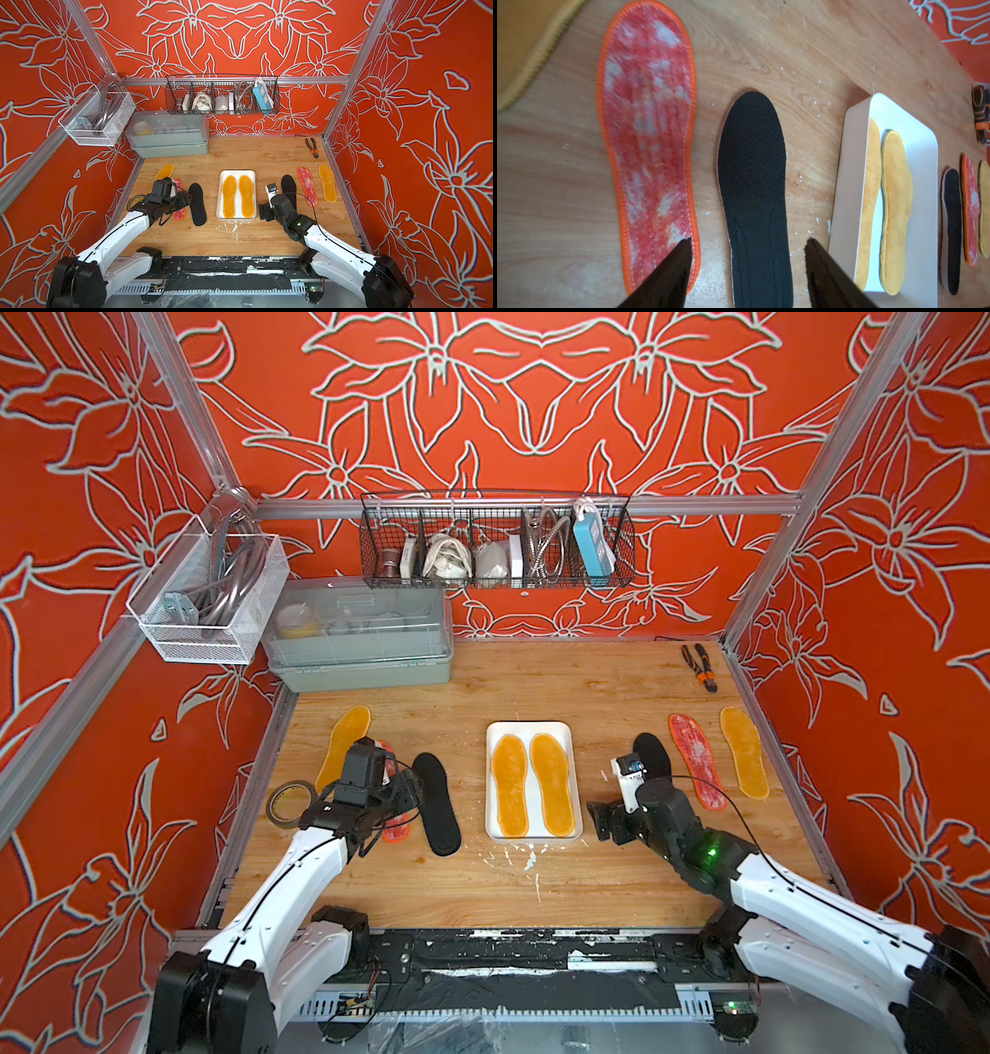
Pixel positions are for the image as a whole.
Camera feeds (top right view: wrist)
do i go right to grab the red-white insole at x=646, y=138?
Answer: no
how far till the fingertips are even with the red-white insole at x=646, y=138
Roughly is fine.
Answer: 7cm
